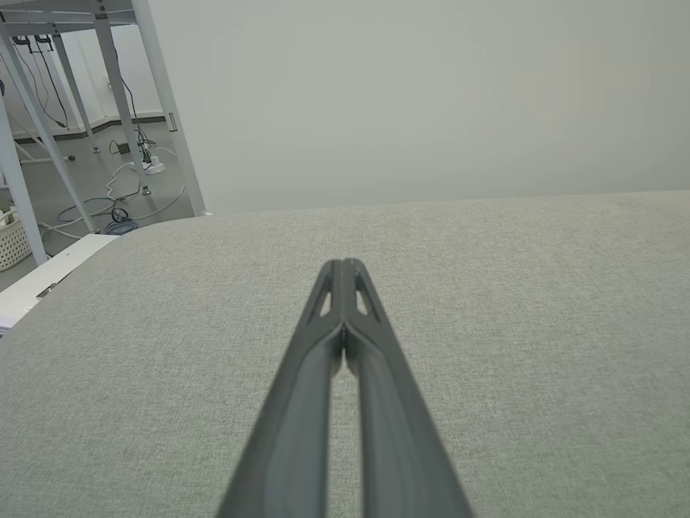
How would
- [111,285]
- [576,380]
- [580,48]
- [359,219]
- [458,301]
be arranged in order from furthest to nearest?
1. [580,48]
2. [359,219]
3. [111,285]
4. [458,301]
5. [576,380]

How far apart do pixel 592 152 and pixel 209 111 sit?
740 millimetres

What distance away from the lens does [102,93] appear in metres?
2.37

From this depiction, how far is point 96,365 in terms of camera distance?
268 mm

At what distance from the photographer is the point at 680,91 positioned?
0.61 metres

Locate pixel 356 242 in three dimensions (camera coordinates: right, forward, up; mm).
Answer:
(13, 385, 18)

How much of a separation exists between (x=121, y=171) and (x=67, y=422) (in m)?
1.97

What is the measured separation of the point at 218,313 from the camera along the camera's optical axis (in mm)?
306

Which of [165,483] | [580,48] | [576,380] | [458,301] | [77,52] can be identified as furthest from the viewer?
[77,52]

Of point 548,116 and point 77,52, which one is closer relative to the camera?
point 548,116

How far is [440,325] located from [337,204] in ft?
1.67

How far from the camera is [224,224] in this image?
466 mm

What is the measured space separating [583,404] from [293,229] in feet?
1.05

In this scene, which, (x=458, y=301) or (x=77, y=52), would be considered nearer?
(x=458, y=301)

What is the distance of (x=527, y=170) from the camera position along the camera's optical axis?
0.70 meters

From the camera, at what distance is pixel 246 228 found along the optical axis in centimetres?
44.3

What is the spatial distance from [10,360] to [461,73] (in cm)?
71.8

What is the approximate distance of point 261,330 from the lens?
28.5 cm

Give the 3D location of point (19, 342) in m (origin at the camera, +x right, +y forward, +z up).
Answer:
(-0.304, 0.306, -0.079)

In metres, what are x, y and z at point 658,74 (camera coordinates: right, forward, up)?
(0.549, 0.599, 0.323)

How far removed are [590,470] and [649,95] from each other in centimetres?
72.0

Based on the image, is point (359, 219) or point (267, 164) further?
point (267, 164)

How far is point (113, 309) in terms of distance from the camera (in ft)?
1.07
